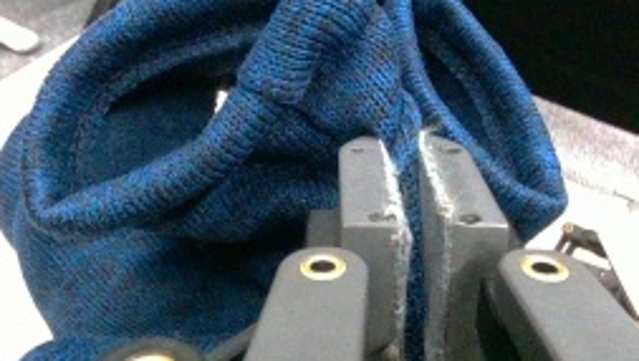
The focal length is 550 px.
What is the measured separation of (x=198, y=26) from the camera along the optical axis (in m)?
0.13

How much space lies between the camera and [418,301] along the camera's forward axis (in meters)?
0.10

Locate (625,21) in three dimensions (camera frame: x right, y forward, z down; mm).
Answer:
(662, 1126, -344)

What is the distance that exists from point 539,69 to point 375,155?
1.33 metres

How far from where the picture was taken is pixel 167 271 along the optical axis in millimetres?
126

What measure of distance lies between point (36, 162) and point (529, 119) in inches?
4.85

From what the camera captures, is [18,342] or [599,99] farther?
[599,99]

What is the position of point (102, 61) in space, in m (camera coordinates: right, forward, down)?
(-0.049, 0.124, -0.027)

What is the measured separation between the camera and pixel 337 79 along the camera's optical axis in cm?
11.2

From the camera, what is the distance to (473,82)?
0.521ft

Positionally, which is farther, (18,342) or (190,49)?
(18,342)

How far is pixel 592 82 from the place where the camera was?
125.5cm

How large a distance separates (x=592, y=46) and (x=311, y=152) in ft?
4.21

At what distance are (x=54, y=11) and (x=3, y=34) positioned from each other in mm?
189

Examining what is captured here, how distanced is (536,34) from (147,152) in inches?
50.17

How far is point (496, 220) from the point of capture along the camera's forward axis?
0.270ft

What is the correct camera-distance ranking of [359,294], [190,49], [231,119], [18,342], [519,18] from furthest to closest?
[519,18], [18,342], [190,49], [231,119], [359,294]

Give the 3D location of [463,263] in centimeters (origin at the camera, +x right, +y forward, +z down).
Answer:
(2.2, 8.3, 1.3)

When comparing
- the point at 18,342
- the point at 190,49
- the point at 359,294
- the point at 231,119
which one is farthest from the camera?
the point at 18,342

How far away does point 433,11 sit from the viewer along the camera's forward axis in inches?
5.79

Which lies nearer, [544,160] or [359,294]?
[359,294]

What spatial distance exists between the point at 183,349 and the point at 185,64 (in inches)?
3.45

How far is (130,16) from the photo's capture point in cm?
12.0
